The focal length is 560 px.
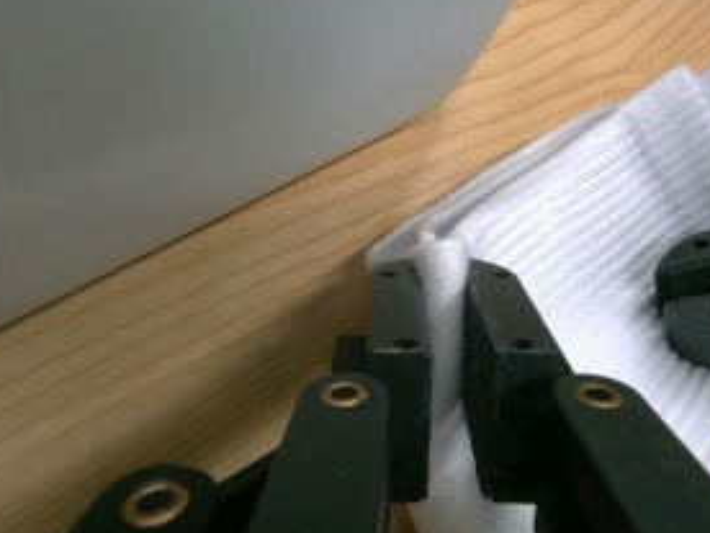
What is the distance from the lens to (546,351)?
0.077 m

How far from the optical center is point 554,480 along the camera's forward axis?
0.238 feet

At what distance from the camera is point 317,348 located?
0.154m

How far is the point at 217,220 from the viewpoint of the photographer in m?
0.154

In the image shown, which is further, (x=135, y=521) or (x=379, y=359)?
(x=379, y=359)

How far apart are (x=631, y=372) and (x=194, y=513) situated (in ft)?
0.536

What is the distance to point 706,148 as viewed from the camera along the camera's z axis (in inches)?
7.84

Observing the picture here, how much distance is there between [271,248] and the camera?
15.8 centimetres

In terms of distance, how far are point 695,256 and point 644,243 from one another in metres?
0.017

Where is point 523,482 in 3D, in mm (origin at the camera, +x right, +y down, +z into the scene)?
(24, 31, 79)

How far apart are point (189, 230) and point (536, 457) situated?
10.0 centimetres

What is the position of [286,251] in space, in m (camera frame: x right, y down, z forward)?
(-0.019, -0.004, 0.160)

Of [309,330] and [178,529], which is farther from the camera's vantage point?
[309,330]

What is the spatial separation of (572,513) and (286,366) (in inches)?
3.63

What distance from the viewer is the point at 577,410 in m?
0.066

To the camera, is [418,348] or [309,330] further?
[309,330]

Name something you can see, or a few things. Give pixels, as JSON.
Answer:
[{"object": "sock", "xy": [613, 212]}]

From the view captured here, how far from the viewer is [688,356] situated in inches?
7.38
